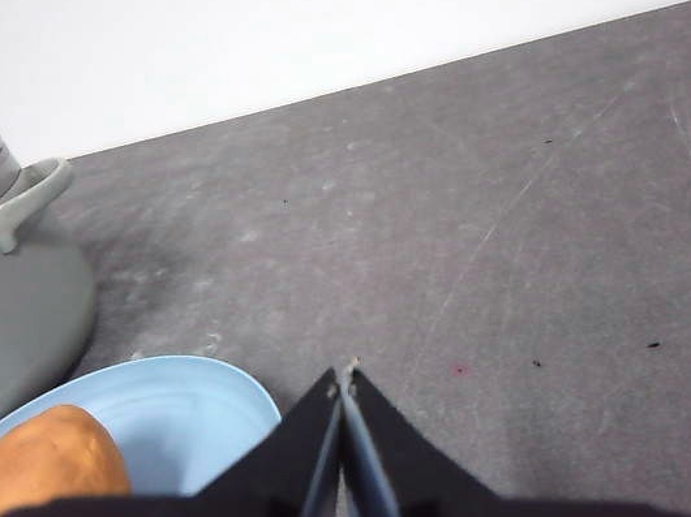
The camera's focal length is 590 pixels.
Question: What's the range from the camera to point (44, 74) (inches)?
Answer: 29.6

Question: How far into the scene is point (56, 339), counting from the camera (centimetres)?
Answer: 34.7

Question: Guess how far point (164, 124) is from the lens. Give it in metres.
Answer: 0.784

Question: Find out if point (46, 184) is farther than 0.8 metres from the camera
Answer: Nope.

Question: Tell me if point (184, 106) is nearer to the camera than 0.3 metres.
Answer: Nope.

